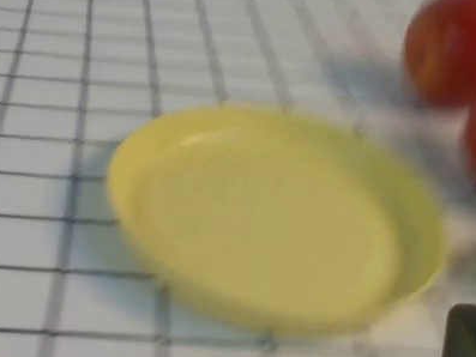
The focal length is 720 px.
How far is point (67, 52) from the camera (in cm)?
52.5
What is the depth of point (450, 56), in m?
0.459
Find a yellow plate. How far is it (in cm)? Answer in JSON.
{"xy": [273, 215], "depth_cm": 37.6}
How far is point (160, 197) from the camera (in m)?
0.379
